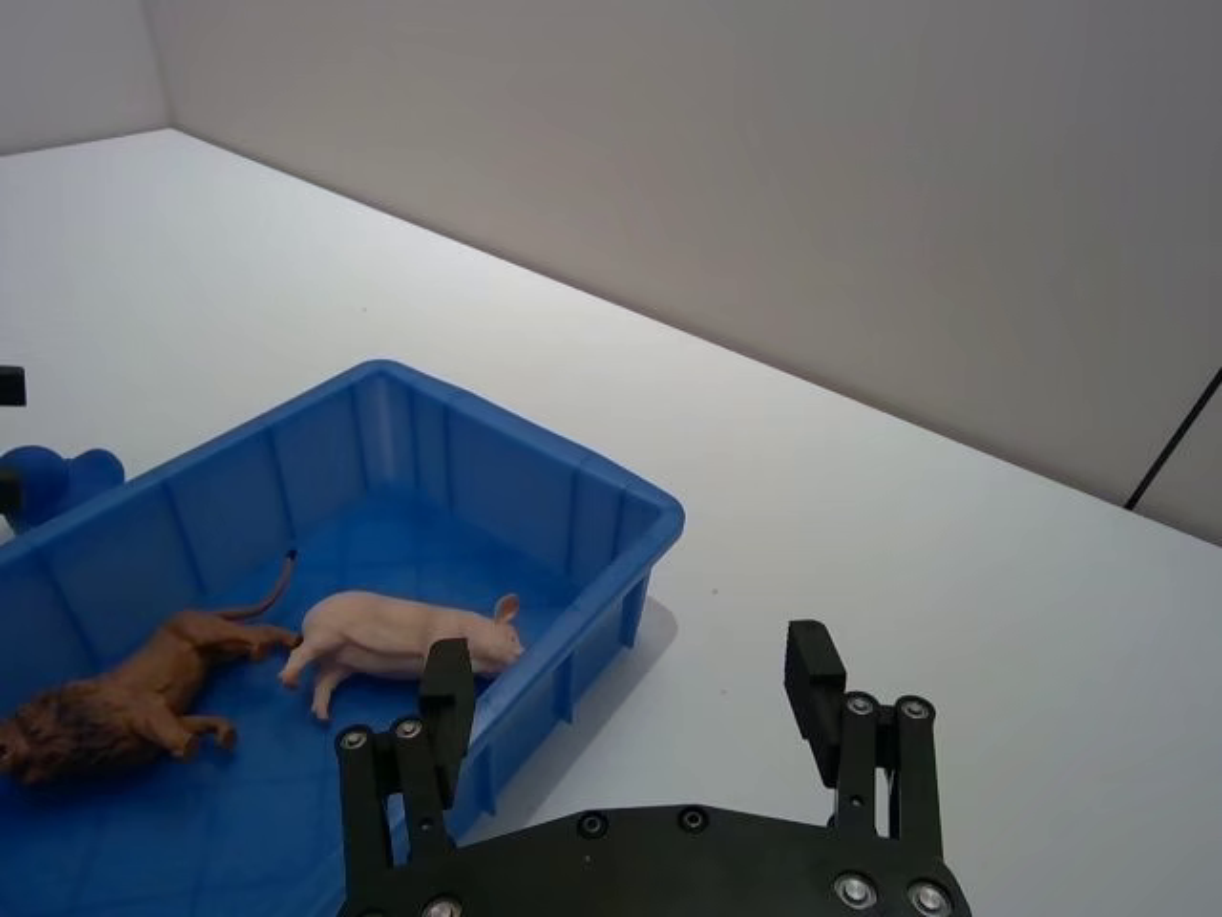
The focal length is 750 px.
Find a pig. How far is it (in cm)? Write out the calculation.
Position in the image: (358, 631)
Edges: (281, 671), (518, 605)
Size in pixels = sqrt((518 - 281)^2 + (671 - 605)^2) = 246 px
Real size ≈ 9.1 cm
Depth = focal length * real size / size in pixels = 750 * 9.1 / 246 = 27.7 cm
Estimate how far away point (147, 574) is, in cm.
28.8
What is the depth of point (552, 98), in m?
0.54
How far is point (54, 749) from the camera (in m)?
0.23
